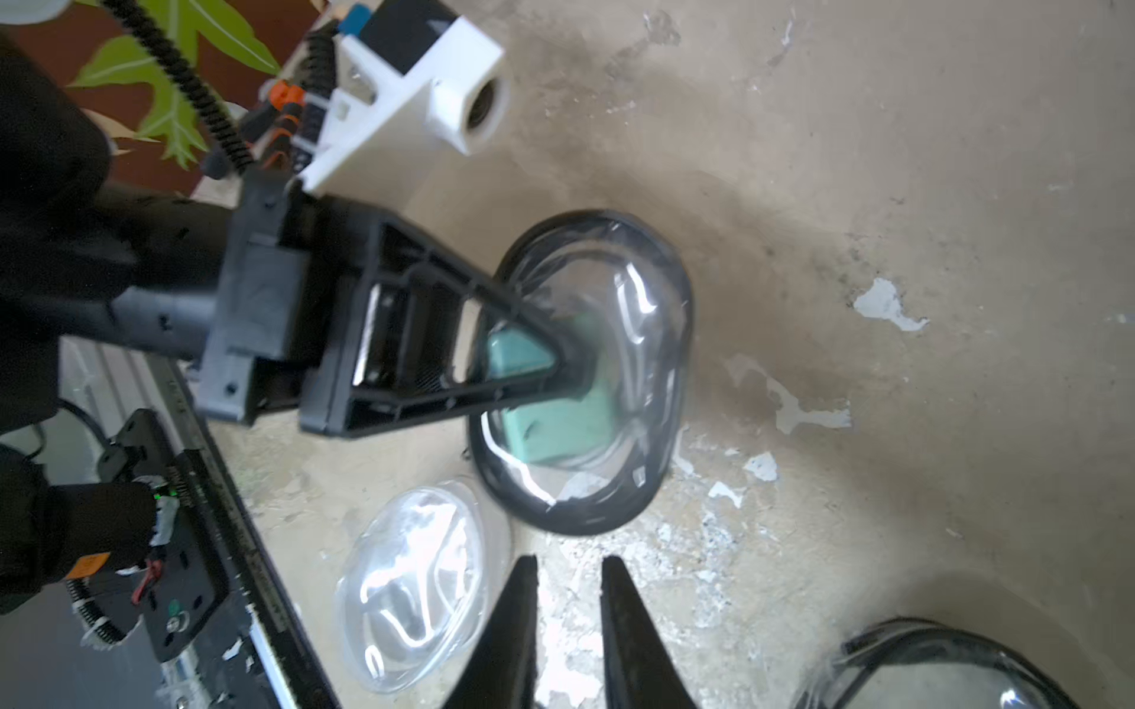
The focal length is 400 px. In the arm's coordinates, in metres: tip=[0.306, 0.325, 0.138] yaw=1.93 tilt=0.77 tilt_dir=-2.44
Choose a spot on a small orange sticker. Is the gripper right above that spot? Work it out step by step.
Small orange sticker: pixel (92, 565)
Where the gripper would land: (643, 515)
Gap right in the picture ≈ -0.386 m
Gap up in the picture ≈ -0.042 m
Picture right, in the arm's axes = (cos(yaw), sin(yaw)) = (cos(1.93), sin(1.93)) = (-0.352, 0.936)
Picture up, in the arm's axes = (-sin(yaw), cos(yaw)) = (-0.936, -0.352)
Move = gap right · picture right + gap up · picture up = -0.386 · (-0.352, 0.936) + (-0.042) · (-0.936, -0.352) = (0.175, -0.347) m
New position = tip + move = (0.306, 0.325) + (0.175, -0.347) = (0.481, -0.022) m
Distance to move = √(0.175² + (-0.347)²) = 0.389 m
Lined up (within 0.02 m)? 0.389 ≥ 0.02, so no
